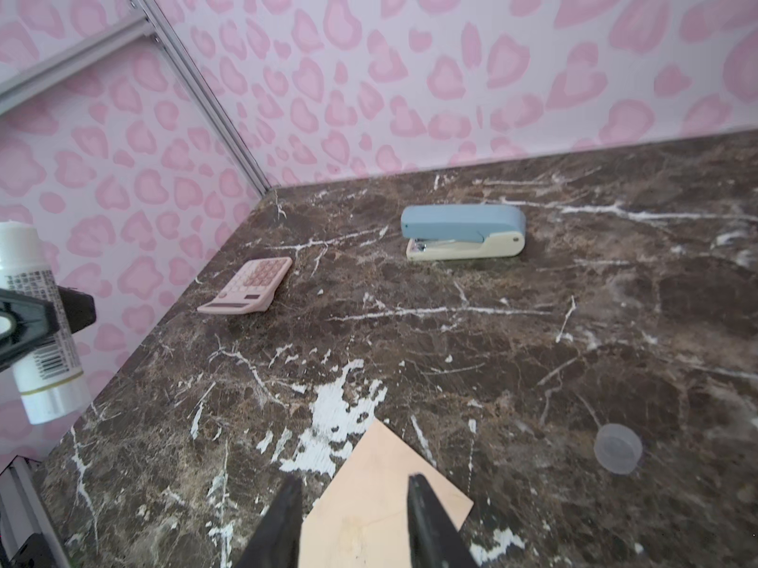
- If the image were rotated 90 degrees counterclockwise, would the blue-grey stapler be below or above the pink calculator?
- above
- An instruction says 'move ___ from the pink calculator to reach the blue-grey stapler' in the camera's view. Which word would make it wrong, right or left?
- left
